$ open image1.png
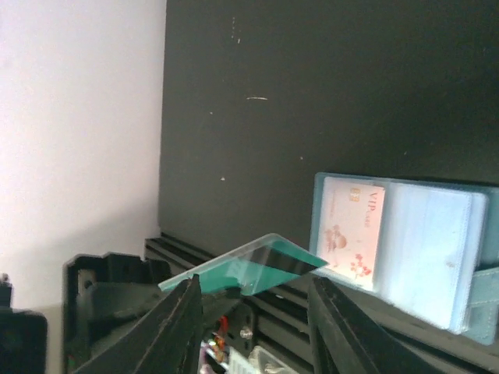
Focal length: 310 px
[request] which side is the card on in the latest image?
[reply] right
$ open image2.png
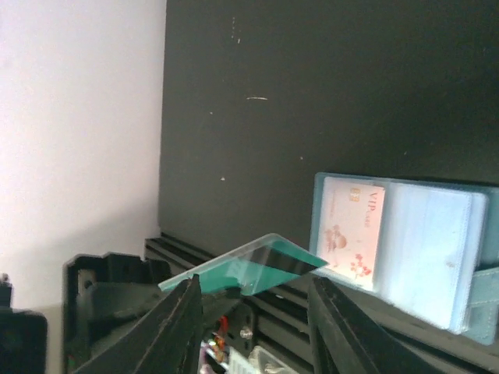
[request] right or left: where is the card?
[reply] right
